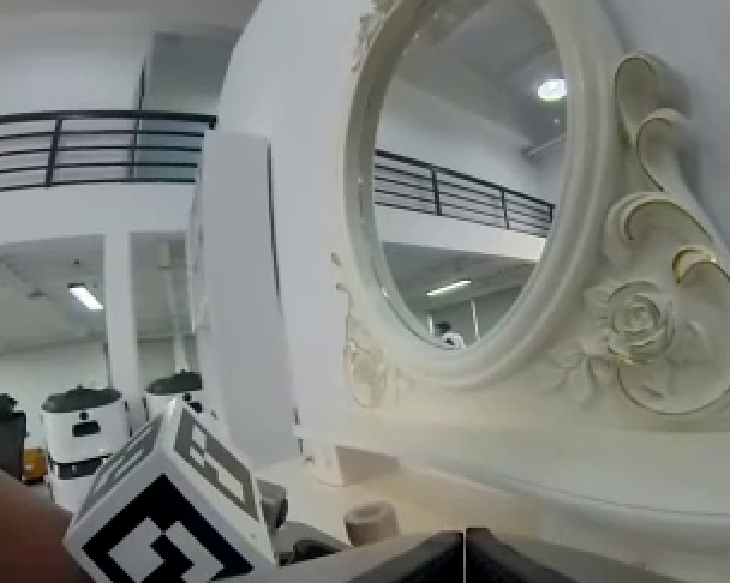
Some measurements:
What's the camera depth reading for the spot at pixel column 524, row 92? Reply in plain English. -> The spot at pixel column 524, row 92 sits about 38.5 cm away.
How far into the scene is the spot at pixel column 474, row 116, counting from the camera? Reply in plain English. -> It's about 47.4 cm away.
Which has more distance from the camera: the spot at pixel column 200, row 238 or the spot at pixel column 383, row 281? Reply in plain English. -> The spot at pixel column 200, row 238 sits farther back.
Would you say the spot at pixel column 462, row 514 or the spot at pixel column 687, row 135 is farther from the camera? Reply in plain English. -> Probably the spot at pixel column 462, row 514.
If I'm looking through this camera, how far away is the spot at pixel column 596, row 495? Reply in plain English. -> The spot at pixel column 596, row 495 sits about 16.3 cm away.
